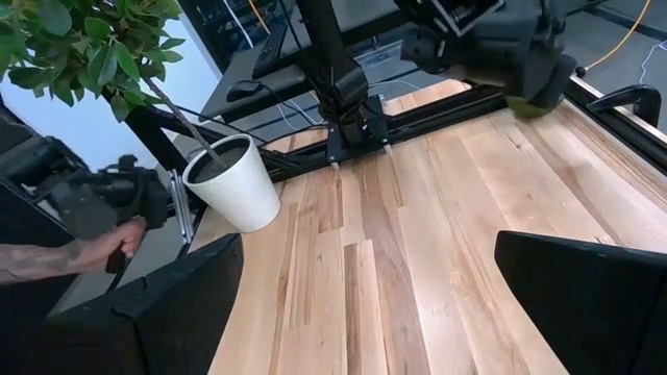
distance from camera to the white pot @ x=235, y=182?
53 cm
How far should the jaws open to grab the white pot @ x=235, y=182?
11 cm
